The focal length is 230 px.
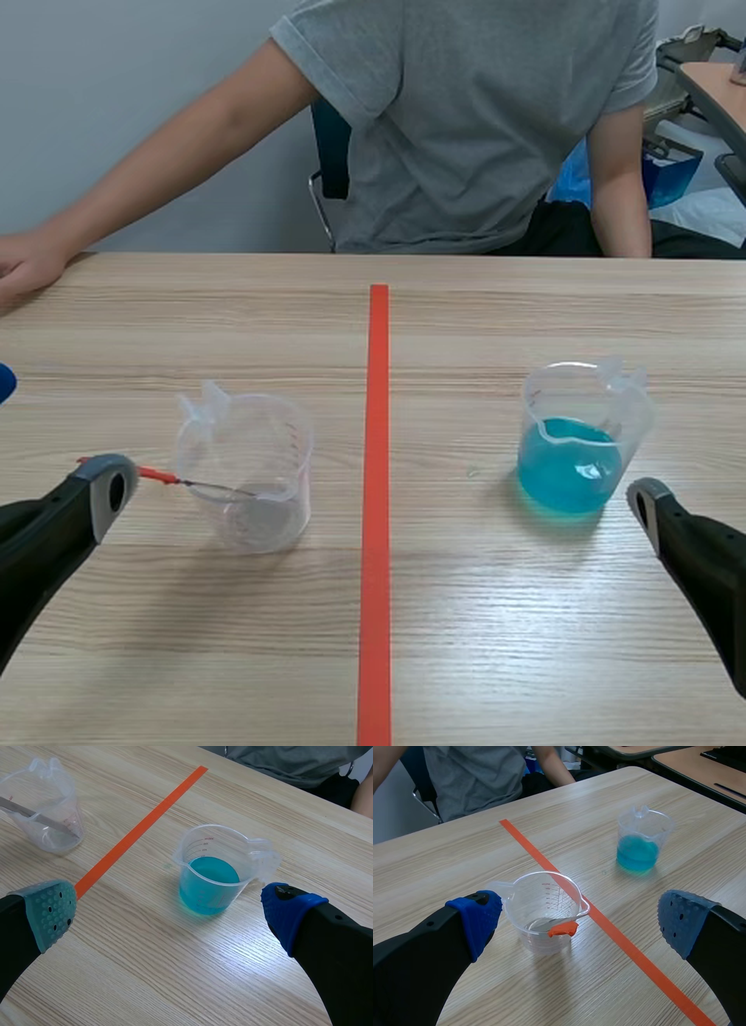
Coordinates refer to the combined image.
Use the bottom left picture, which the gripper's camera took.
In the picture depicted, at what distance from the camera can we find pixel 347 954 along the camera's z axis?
6.7 centimetres

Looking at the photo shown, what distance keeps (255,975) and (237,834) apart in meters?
0.174

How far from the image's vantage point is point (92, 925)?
28.7 cm

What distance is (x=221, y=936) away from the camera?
0.974ft

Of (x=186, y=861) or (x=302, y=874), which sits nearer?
(x=186, y=861)

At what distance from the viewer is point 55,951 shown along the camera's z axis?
267 mm

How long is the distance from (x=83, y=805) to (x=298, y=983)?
1.394ft

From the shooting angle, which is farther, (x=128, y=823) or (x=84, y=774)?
(x=84, y=774)

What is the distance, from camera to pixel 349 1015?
0.219 feet

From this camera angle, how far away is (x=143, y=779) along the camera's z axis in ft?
1.452

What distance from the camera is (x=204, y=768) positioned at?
1.579 ft

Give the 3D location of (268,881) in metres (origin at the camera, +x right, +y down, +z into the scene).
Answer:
(0.120, -0.006, 0.350)

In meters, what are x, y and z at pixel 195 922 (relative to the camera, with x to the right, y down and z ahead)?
(0.007, 0.050, 0.304)

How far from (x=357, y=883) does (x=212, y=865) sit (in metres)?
0.247

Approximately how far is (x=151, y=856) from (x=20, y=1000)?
233 mm

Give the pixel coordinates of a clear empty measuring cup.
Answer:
[43, 807]

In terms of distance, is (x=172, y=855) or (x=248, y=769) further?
(x=248, y=769)

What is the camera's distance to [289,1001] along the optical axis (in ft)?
0.869
